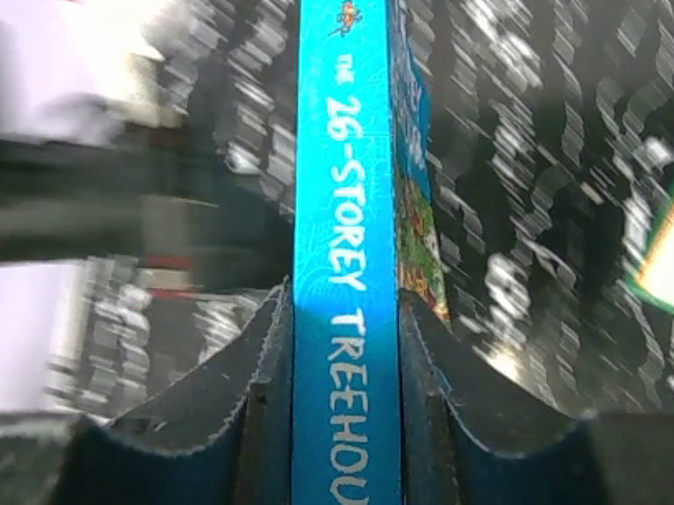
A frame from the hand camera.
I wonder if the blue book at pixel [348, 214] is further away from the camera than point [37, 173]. no
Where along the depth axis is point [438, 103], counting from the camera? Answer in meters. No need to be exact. 0.58 m from the camera.
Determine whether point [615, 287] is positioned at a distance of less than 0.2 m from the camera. no
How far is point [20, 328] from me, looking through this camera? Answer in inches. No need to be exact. The camera is 33 in from point [20, 328].
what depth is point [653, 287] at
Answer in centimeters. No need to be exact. Approximately 44 cm.
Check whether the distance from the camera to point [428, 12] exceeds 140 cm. no
